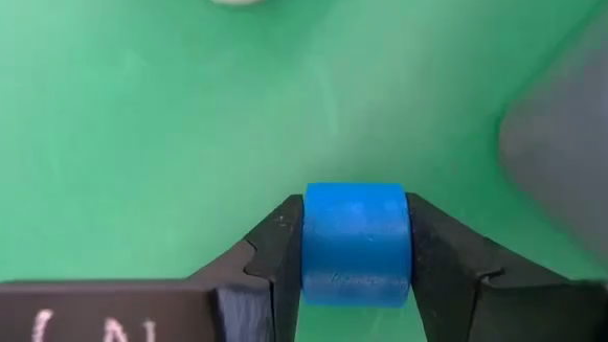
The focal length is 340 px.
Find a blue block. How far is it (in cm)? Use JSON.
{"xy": [356, 228], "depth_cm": 8.5}
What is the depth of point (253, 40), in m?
0.136
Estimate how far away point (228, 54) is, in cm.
13.5
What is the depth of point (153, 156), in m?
0.129
